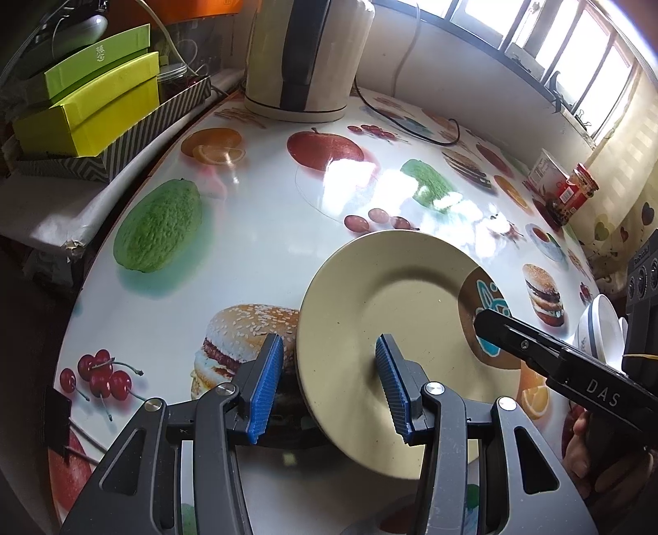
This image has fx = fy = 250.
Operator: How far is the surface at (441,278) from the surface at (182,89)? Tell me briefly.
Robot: ~397 millimeters
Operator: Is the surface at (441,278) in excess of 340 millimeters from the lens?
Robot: No.
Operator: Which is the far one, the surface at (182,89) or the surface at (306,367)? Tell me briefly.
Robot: The surface at (182,89) sits farther back.
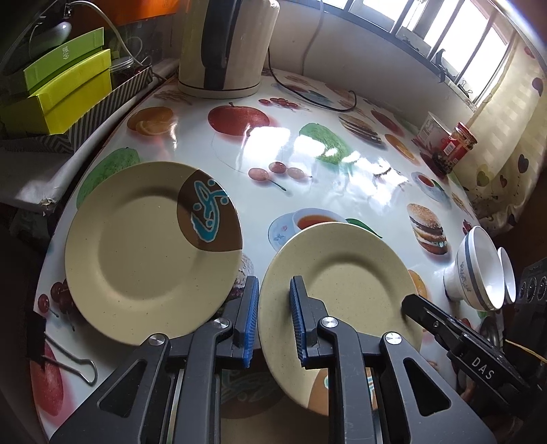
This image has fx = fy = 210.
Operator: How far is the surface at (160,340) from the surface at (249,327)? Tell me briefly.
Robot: ~34 millimeters
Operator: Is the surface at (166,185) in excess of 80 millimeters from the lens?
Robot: Yes.
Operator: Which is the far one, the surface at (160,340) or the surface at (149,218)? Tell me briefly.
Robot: The surface at (149,218) sits farther back.
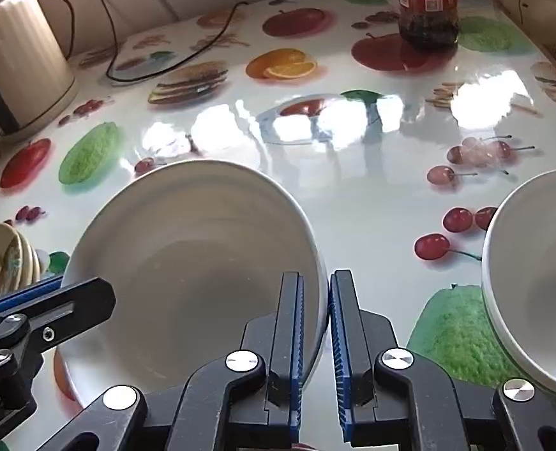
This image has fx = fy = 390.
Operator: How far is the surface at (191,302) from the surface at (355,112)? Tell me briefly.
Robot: ~216 millimeters
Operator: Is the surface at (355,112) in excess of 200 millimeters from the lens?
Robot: Yes.
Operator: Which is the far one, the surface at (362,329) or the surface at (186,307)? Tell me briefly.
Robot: The surface at (186,307) sits farther back.
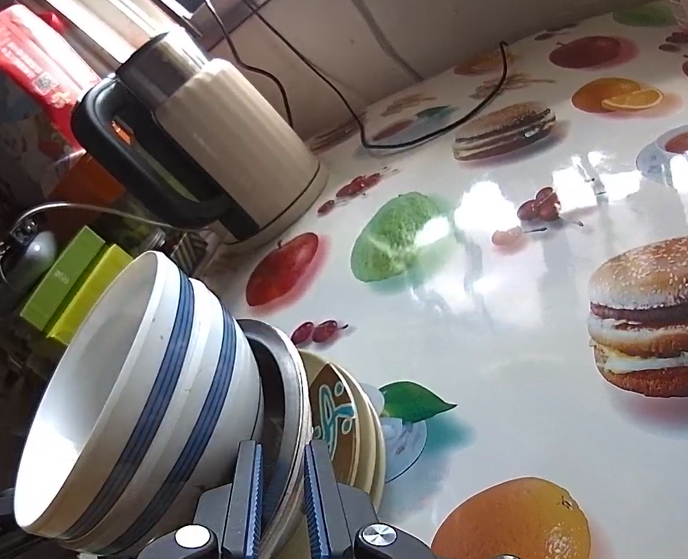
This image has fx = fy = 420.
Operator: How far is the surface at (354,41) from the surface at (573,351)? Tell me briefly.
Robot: ~493 millimeters
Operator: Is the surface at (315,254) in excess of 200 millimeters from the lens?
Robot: Yes.
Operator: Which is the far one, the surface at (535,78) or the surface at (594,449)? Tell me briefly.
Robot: The surface at (535,78) sits farther back.
